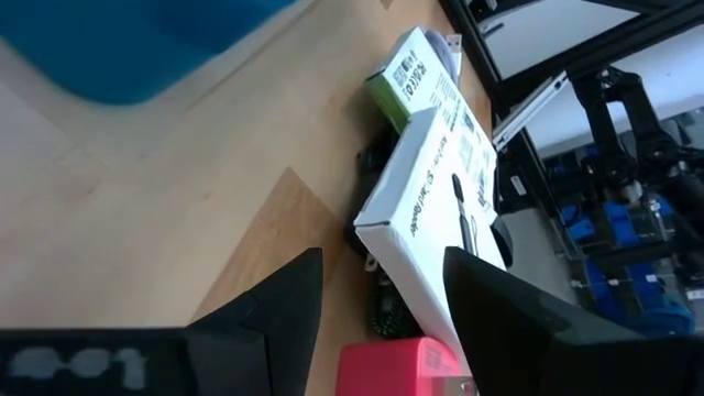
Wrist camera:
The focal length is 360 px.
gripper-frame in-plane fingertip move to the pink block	right: 0.003 m, down: 0.050 m
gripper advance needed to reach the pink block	0.008 m
